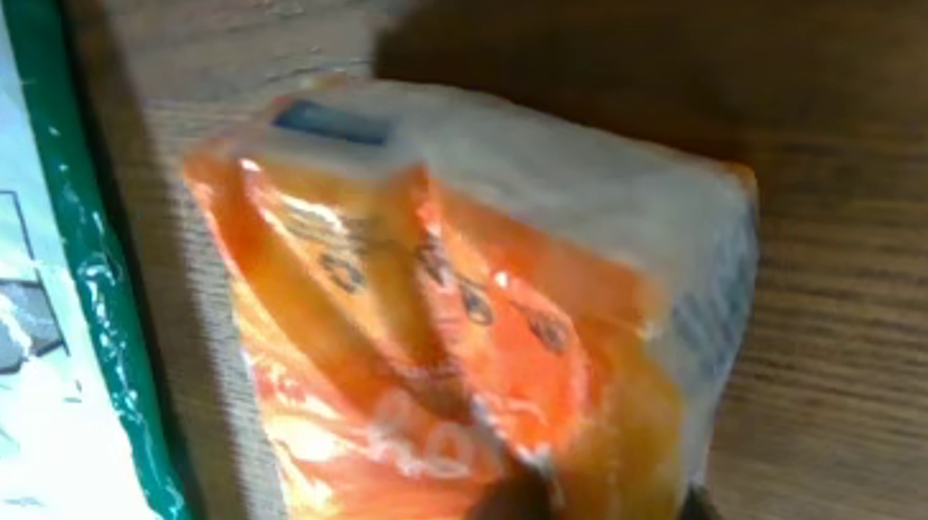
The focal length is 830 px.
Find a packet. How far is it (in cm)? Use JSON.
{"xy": [493, 258], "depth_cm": 7.1}
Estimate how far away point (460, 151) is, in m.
0.078
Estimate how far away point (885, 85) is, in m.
0.071
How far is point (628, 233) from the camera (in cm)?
7.0
